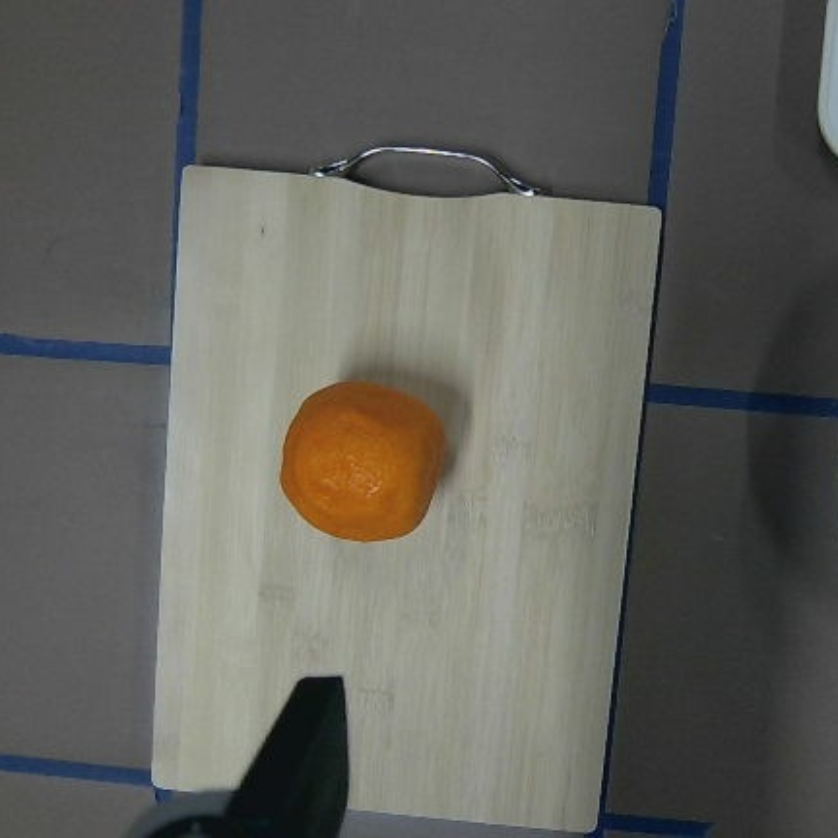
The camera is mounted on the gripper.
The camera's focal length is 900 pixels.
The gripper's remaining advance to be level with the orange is twenty-four centimetres.
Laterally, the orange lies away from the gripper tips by nine centimetres to the left.
